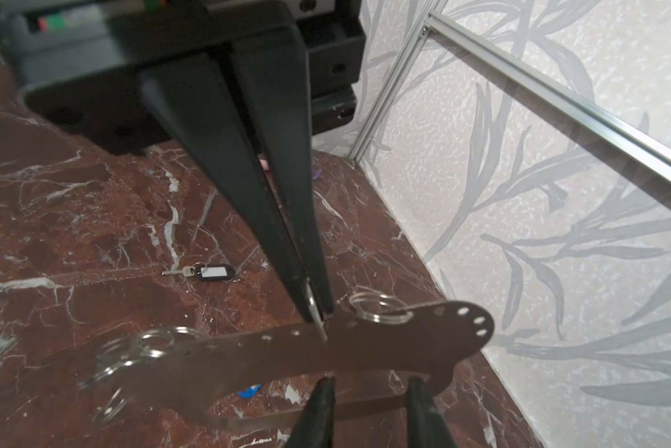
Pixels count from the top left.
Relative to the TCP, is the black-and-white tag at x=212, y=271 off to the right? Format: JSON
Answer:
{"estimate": false}
